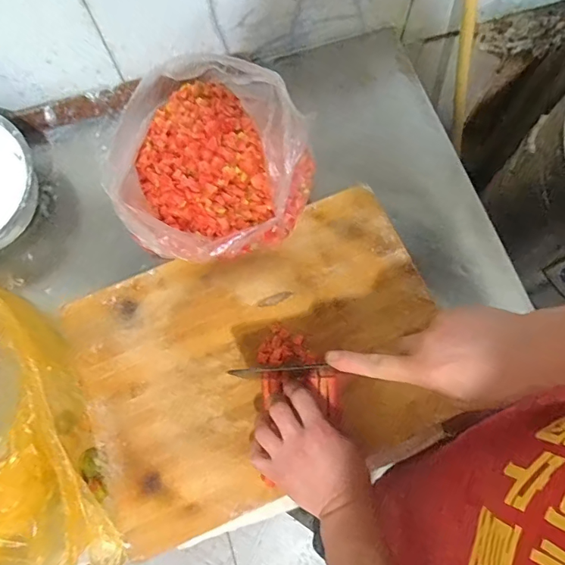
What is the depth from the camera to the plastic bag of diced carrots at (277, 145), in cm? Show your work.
Edges: (104, 164), (313, 164)
Physical size across the view ≈ 25.7 cm
Size in pixels = 313 - 104 = 209 px
Focal length ≈ 440 px
Distance from the camera = focal length · physical size / size in pixels = 440 · 25.7 / 209 = 54.1 cm
